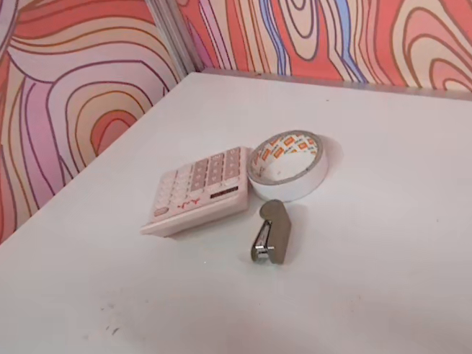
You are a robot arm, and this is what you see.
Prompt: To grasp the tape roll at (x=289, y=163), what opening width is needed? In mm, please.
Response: 89

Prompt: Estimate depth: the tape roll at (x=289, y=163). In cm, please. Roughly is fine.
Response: 55

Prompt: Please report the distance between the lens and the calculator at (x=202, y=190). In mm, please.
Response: 554

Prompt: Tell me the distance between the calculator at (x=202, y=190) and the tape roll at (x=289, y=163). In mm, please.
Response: 102

